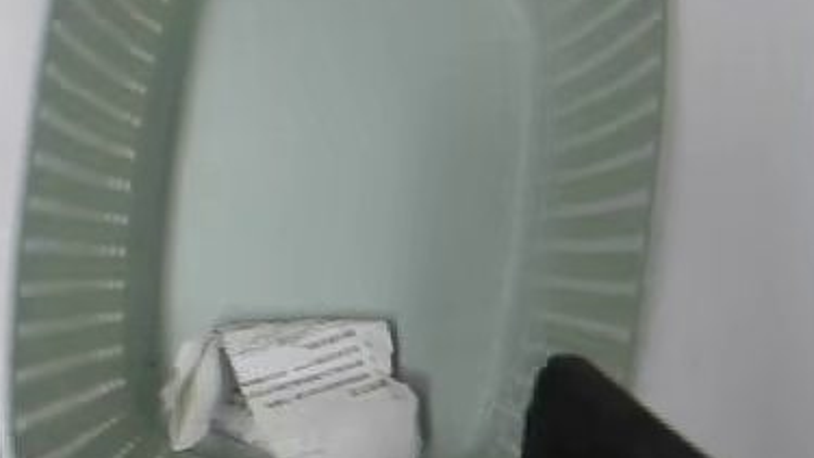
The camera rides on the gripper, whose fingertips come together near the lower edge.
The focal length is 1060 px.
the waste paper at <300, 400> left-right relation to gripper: right
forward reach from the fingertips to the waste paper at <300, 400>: 18 cm
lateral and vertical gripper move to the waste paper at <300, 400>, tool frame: right: 1 cm, then down: 11 cm
